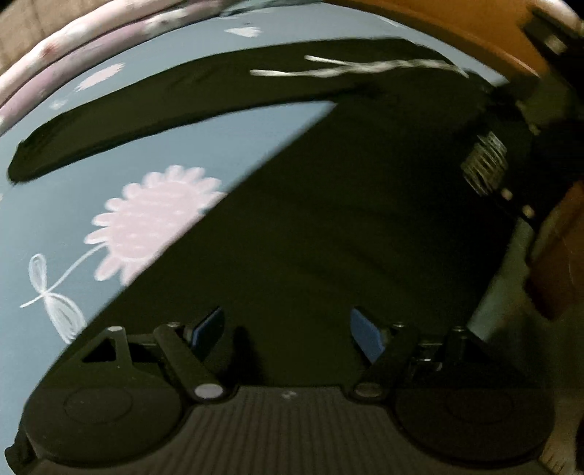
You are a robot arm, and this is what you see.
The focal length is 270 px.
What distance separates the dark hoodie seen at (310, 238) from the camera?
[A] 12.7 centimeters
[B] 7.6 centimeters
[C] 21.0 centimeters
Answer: [C]
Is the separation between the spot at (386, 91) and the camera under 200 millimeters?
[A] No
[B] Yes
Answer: [A]
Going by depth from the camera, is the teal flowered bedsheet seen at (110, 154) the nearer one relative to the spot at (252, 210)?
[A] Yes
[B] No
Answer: [B]
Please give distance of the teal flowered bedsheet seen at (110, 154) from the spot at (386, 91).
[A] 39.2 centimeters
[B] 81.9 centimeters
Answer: [A]
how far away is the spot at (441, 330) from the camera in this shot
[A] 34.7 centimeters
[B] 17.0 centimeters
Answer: [B]
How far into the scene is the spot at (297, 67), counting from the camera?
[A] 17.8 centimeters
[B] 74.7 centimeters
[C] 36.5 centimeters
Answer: [C]
